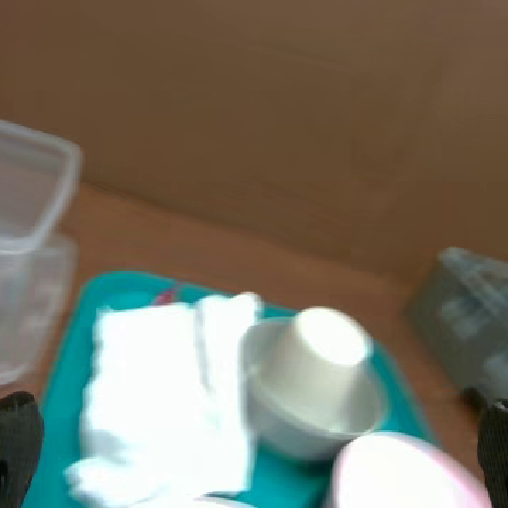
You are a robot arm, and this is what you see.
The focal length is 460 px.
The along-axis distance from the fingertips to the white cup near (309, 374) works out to 17 centimeters.
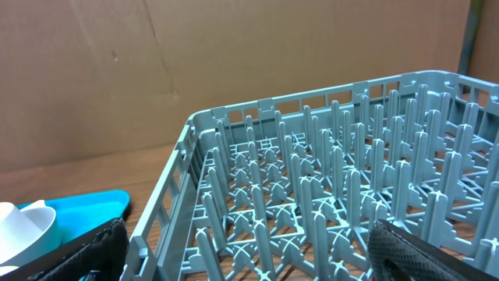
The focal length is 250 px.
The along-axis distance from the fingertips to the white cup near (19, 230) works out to 18 centimeters.
